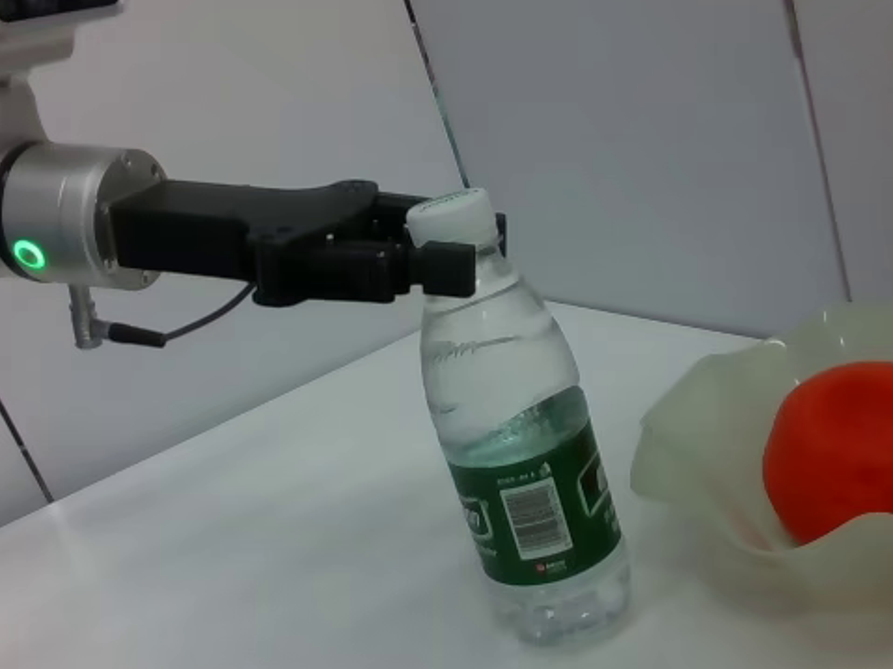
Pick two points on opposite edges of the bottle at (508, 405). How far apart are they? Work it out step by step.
Physical span ≈ 18.5 cm
Edges: (442, 197), (582, 636)
Span in pixels = √((582 − 442)² + (636 − 197)²) = 461 px
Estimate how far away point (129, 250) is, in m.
0.424
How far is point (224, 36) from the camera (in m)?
0.822
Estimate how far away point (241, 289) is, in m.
0.870
